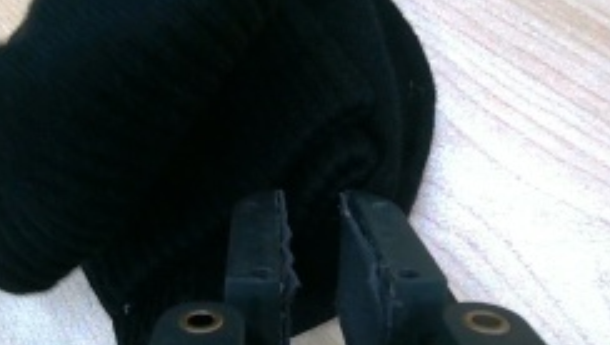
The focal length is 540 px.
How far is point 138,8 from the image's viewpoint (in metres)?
0.075

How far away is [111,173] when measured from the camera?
80 millimetres

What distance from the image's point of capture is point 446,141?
5.08 inches

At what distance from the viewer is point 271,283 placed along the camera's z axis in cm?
6.6

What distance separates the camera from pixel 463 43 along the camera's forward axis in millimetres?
134

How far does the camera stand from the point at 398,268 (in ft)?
0.232

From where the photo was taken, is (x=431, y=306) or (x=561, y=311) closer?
(x=431, y=306)

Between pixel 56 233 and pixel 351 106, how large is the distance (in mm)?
56

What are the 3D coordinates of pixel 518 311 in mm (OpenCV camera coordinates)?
(45, 30, 118)

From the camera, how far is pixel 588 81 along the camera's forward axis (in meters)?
0.126

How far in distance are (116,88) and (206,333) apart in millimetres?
38

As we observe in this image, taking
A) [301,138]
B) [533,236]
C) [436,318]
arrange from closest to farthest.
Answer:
1. [436,318]
2. [301,138]
3. [533,236]

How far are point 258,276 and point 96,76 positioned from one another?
3.6cm

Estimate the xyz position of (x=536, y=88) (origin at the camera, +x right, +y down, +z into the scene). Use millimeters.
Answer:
(52, -19, 128)

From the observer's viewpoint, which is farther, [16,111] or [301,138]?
[301,138]

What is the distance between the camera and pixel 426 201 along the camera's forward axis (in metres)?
0.127

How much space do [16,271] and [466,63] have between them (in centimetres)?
10.6

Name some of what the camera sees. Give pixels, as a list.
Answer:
- cloth [183,61]
